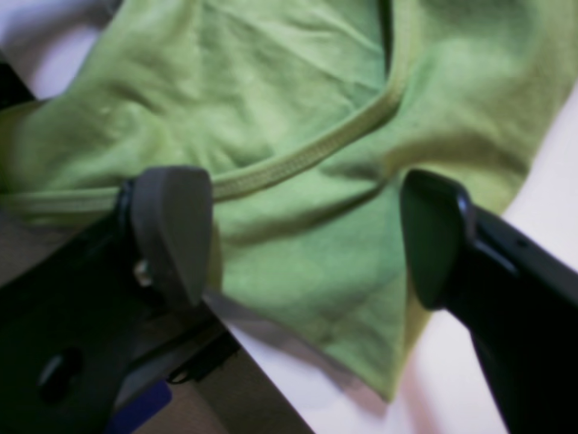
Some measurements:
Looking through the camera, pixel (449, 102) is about 0.123 metres away.
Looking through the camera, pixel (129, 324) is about 0.074 metres away.
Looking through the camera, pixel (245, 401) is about 0.821 metres away.
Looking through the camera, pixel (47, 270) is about 0.062 metres away.
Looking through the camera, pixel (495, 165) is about 0.124 metres away.
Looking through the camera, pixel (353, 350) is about 0.139 metres away.
